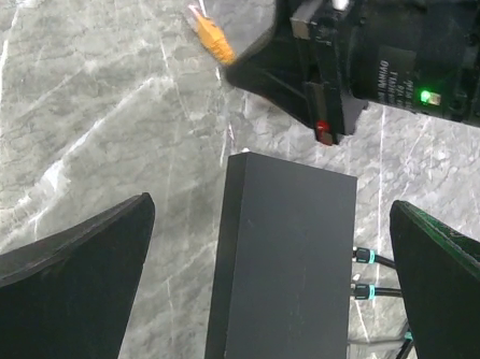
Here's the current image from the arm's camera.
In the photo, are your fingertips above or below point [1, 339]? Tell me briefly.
In the photo, the fingertips are above point [1, 339].
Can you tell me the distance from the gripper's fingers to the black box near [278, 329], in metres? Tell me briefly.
Approximately 0.148 meters.
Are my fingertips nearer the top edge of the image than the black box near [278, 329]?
Yes.
